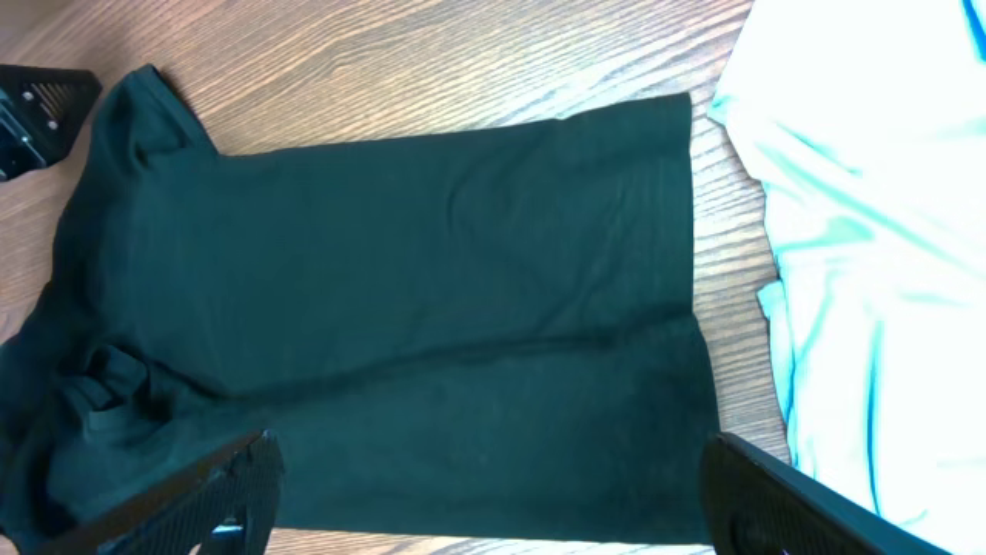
in gripper-cam coordinates, is the cloth at x=851, y=107 an up move or a down move?
up

Sideways distance, fingertips to the black garment at x=405, y=299? A rough figure will do.
left by 6 centimeters

Relative to my fingertips, how far to the side is the cloth at x=851, y=107? A rough figure will do.
right by 21 centimeters

What's the depth to the cloth at x=851, y=107? A rough figure will do.
about 29 centimeters

